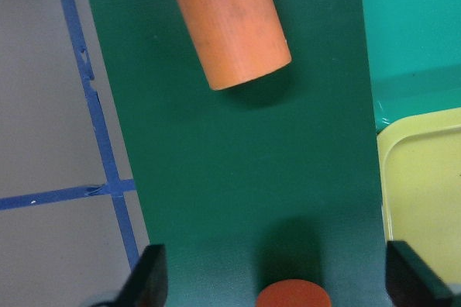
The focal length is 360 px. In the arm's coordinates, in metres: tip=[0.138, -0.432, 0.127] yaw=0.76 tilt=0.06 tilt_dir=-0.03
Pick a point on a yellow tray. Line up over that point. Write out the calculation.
Yellow tray: pixel (435, 155)
Where the gripper would land: (262, 198)
Gap right in the picture ≈ 0.148 m
Gap up in the picture ≈ 0.006 m
Picture right, in the arm's axes = (cos(yaw), sin(yaw)) = (cos(0.76), sin(0.76)) = (0.725, 0.689)
Picture up, in the arm's axes = (-sin(yaw), cos(yaw)) = (-0.689, 0.725)
Move = gap right * picture right + gap up * picture up = 0.148 * (0.725, 0.689) + 0.006 * (-0.689, 0.725) = (0.103, 0.106) m
Goal = tip + move = (0.138, -0.432) + (0.103, 0.106) = (0.241, -0.326) m
Length of the move = sqrt(0.103^2 + 0.106^2) = 0.148 m
Lined up before the move (within 0.02 m)? 0.148 >= 0.02, so no
